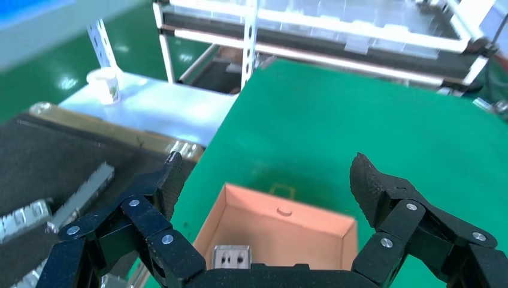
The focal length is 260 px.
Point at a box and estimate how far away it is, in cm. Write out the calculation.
Location: (293, 233)
Edges: (202, 226), (356, 227)
Size in pixels = √((356 − 202)² + (227 − 226)²) = 154 px
Actual size ≈ 20.1 cm
Depth = focal length × actual size / size in pixels = 260 × 20.1 / 154 = 33.9 cm
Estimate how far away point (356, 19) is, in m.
0.872
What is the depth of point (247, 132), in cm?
51.1
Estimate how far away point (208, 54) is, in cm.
150.4
